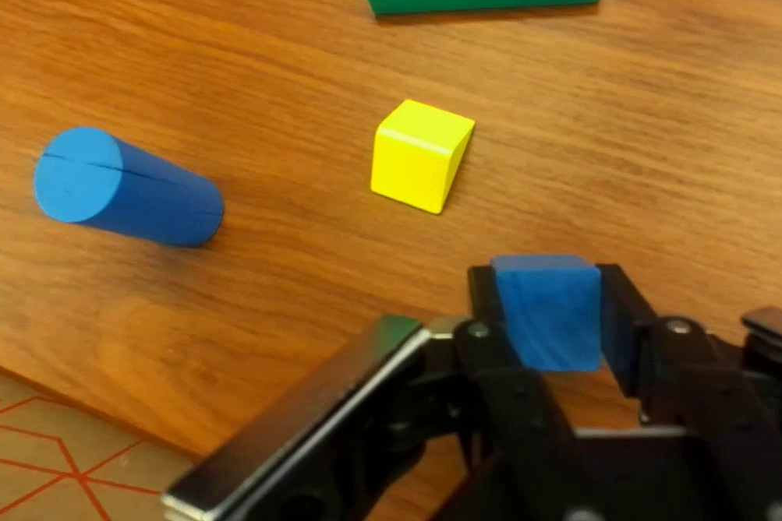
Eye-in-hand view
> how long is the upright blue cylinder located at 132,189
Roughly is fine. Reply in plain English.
I make the upright blue cylinder located at 132,189 about 6 cm.
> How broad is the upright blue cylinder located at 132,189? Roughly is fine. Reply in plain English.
Something like 3 cm.
